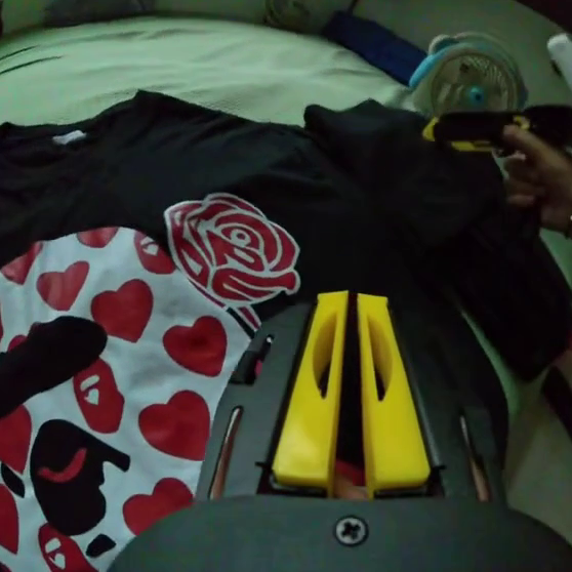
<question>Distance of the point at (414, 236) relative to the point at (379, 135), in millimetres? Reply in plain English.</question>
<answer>Straight-line distance, the point at (379, 135) to the point at (414, 236): 150 millimetres.</answer>
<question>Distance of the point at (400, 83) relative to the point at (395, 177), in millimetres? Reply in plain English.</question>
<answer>Straight-line distance, the point at (395, 177) to the point at (400, 83): 1328 millimetres.</answer>
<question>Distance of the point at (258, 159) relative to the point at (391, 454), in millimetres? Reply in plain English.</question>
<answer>Straight-line distance, the point at (391, 454) to the point at (258, 159): 338 millimetres.</answer>
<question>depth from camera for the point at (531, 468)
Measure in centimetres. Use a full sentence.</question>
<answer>The z-distance from the camera to the point at (531, 468) is 80.5 centimetres.</answer>
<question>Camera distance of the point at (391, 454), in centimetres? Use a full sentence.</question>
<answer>The point at (391, 454) sits 6.0 centimetres from the camera.</answer>
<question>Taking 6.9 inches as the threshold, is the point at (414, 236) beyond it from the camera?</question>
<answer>Yes</answer>
